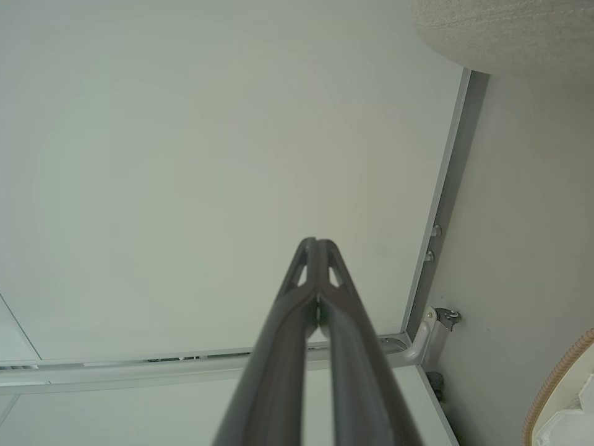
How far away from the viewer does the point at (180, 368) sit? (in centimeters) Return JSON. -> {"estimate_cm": 93.5}
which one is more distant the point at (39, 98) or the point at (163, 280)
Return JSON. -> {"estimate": "point at (163, 280)"}
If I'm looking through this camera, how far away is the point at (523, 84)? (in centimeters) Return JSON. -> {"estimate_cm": 62.1}
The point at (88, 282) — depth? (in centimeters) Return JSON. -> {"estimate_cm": 82.4}
